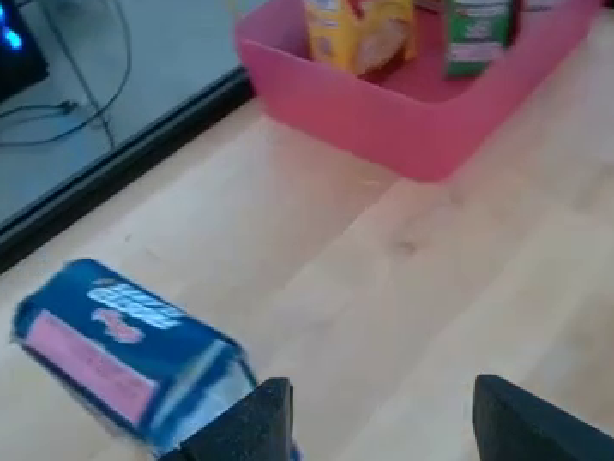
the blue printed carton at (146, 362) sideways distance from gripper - 0.065 m left
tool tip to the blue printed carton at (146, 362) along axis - 0.052 m
